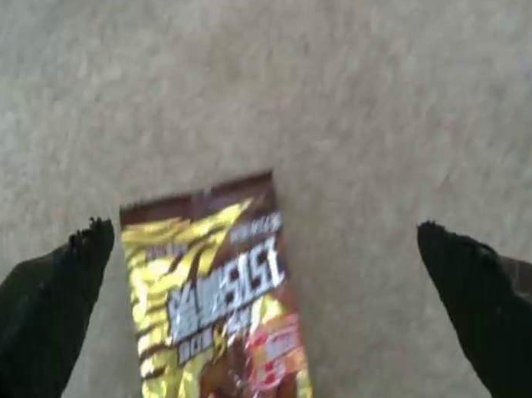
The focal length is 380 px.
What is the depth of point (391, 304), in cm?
19.2
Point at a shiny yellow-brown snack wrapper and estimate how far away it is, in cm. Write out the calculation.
Location: (226, 386)
Opposite edges: (138, 352), (299, 323)
Apparent size = √((299 - 138)² + (352 - 323)²) = 164 px
True size ≈ 7.3 cm
Depth = focal length · true size / apparent size = 380 · 7.3 / 164 = 16.9 cm
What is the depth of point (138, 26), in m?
0.244
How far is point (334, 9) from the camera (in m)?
0.241
